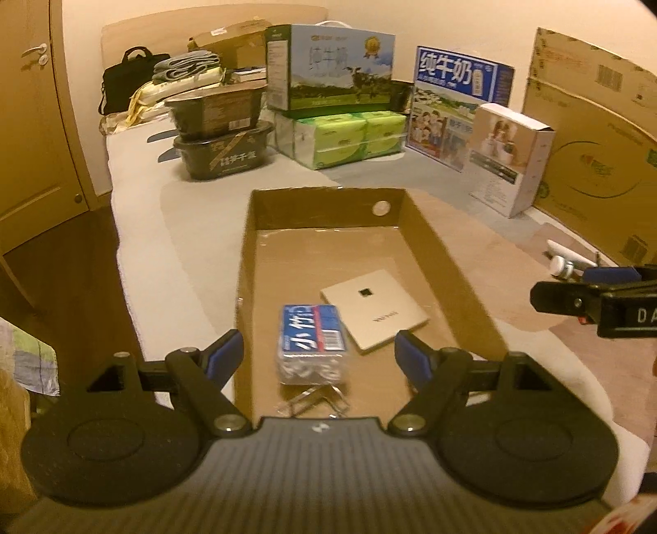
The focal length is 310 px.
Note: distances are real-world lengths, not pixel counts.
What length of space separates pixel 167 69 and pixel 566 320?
4.388 ft

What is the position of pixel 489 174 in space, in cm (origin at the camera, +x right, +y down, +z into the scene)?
(32.2, -16.3, 50.5)

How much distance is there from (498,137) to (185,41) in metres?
1.468

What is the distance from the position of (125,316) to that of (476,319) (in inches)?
40.33

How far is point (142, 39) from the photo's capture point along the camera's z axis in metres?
0.994

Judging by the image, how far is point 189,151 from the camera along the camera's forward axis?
51.6cm

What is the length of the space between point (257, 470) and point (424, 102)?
77.6cm

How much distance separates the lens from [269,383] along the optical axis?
251mm

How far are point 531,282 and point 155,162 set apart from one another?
2.634ft

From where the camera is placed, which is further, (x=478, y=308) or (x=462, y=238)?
(x=462, y=238)

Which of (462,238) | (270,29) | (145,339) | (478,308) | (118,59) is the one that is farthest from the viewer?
(118,59)

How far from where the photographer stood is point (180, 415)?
0.191 feet

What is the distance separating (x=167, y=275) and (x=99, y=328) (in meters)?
0.758

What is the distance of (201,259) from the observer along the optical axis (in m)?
0.382

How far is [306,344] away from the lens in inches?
8.99

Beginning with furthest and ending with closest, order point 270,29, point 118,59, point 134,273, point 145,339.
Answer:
point 118,59 > point 270,29 > point 134,273 > point 145,339

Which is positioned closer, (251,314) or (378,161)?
(251,314)

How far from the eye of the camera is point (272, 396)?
24.1 centimetres

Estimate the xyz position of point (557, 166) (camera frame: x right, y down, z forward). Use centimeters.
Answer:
(49.1, -19.3, 47.3)

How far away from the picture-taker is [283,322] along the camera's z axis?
10.11 inches

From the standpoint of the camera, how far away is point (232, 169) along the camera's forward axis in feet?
1.887

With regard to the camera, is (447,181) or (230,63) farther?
(230,63)

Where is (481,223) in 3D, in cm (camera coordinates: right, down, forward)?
(27.9, -6.4, 47.9)
